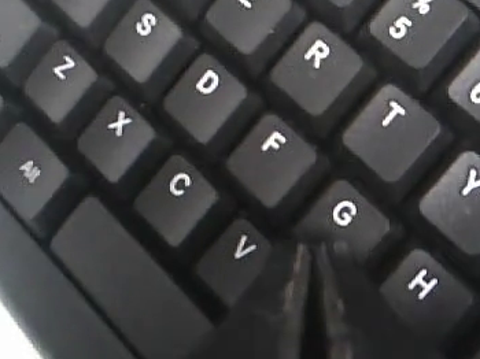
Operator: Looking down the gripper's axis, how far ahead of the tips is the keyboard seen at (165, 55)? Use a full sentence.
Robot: Moving straight along its axis, the tool tip reaches the level of the keyboard seen at (165, 55) after 0.037 m.
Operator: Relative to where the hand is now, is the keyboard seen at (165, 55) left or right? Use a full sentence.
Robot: For alignment with the keyboard seen at (165, 55), the direction of travel is left.
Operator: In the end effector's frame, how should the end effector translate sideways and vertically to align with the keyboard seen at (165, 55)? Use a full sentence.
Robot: To center the keyboard seen at (165, 55) on the tool axis, the gripper moves 0.030 m left and 0.040 m up.
